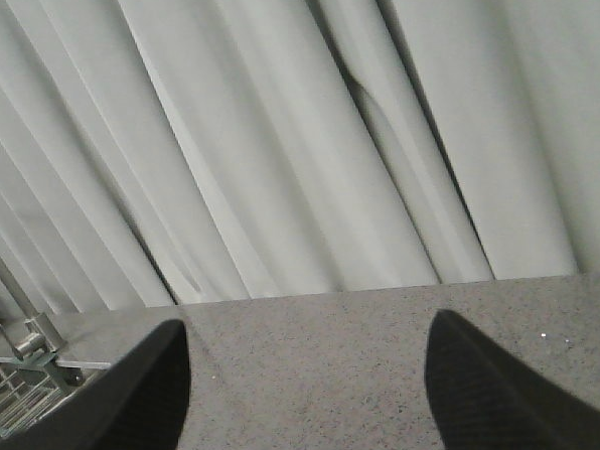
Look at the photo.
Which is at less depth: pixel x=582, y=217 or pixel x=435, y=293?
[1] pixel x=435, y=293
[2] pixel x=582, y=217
2
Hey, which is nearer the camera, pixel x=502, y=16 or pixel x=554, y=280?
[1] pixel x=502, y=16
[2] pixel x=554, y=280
1
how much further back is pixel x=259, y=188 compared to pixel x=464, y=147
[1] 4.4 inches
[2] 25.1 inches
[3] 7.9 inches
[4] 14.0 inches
3
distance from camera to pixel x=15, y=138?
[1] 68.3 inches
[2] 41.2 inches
2
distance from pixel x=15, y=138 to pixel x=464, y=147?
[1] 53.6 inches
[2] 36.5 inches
2
